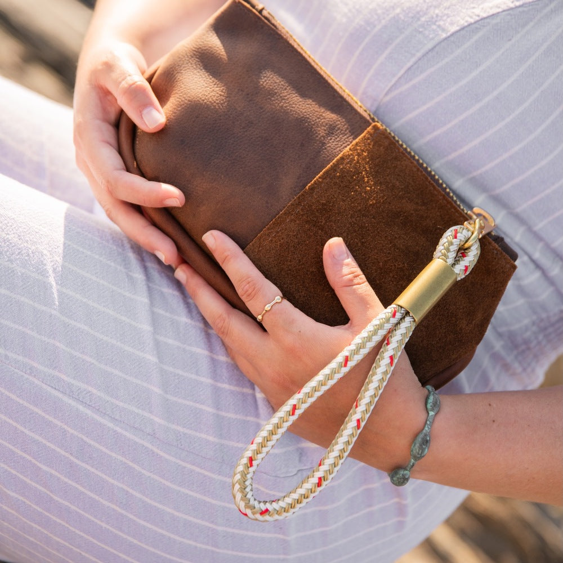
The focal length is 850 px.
bigger object the gold hardware at (427,289) | the knotted rope: knotted rope
width of the gold hardware at (427,289) (cm): 1.8
camera-to-knotted rope distance (cm): 45.6
